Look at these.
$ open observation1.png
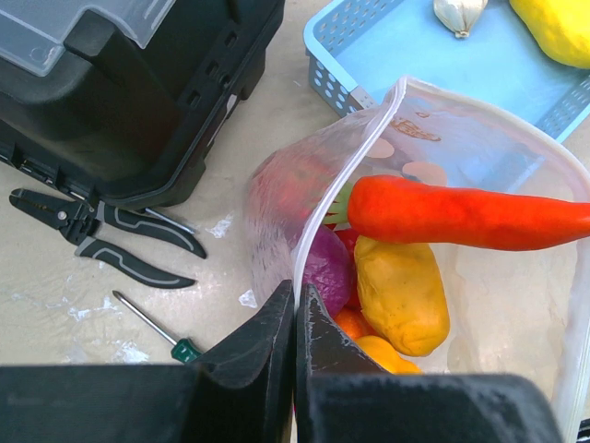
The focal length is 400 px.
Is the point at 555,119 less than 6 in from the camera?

no

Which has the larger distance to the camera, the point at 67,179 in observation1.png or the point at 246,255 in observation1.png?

Farther: the point at 246,255 in observation1.png

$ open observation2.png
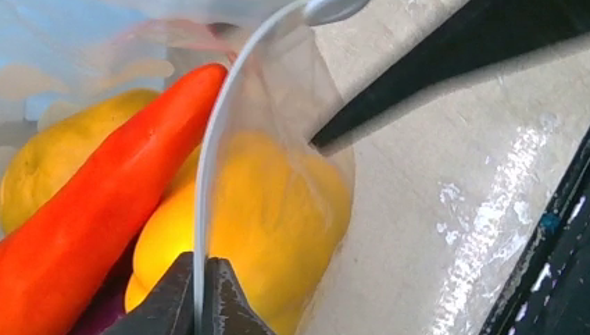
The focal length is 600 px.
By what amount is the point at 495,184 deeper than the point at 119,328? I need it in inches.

About 10.7 in.

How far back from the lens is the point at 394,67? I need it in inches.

About 4.5 in from the camera.

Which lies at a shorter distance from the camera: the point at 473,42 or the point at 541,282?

The point at 473,42 sits closer.

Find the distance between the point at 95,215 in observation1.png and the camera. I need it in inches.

It's about 14.1 in away.

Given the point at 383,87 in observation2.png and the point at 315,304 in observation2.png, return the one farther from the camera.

The farther one is the point at 315,304 in observation2.png.

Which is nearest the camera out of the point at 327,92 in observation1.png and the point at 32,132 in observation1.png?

The closer one is the point at 32,132 in observation1.png.

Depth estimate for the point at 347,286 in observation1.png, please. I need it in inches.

Roughly 10.4 in.

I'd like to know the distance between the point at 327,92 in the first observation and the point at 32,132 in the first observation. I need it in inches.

Just about 9.7 in.

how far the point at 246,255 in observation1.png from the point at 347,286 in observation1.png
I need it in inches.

Somewhere around 5.2 in.

